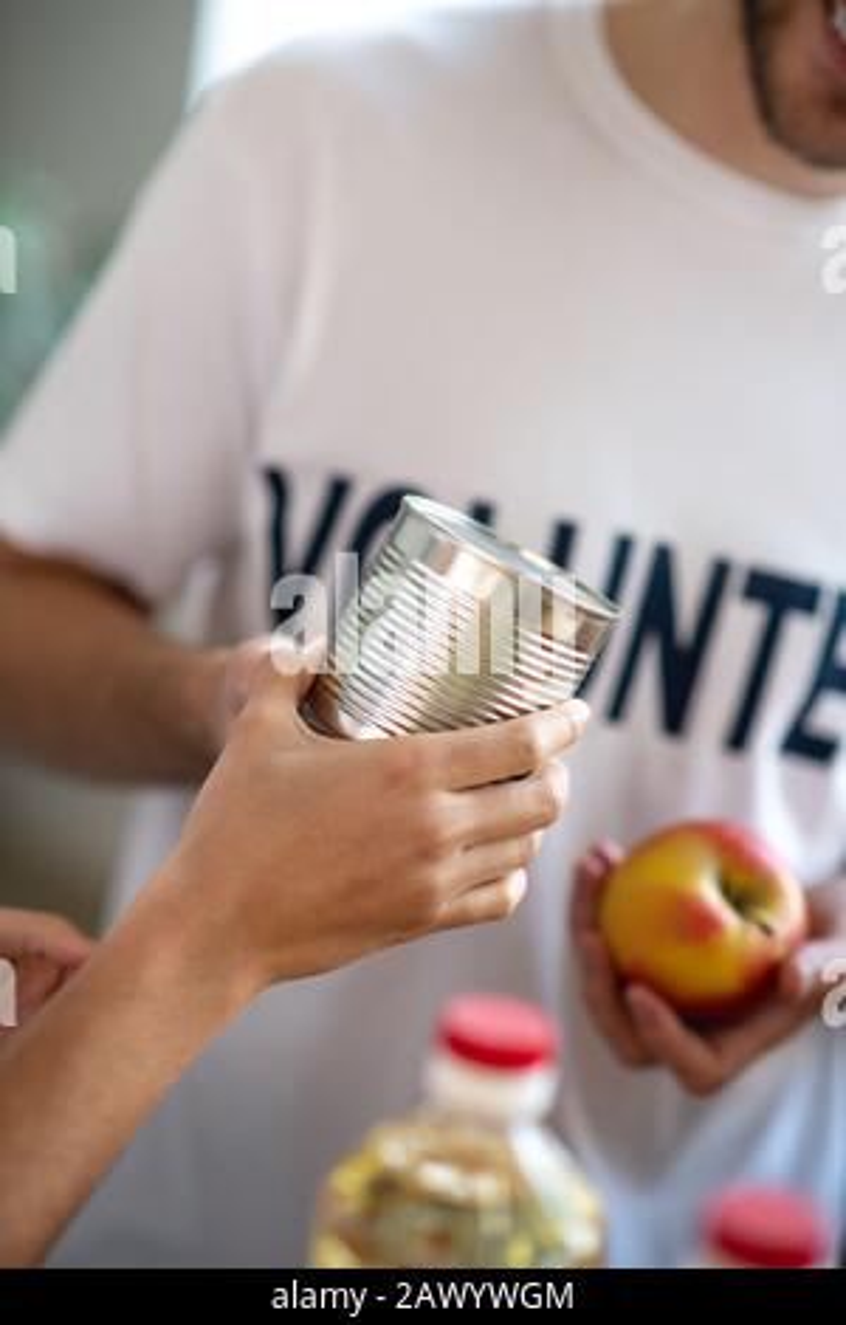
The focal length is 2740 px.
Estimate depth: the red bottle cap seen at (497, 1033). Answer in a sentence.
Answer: It's roughly 937 millimeters from the lens.
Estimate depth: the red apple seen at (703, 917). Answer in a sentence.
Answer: It's roughly 1021 millimeters from the lens.
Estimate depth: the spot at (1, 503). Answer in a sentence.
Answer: It's roughly 1140 millimeters from the lens.
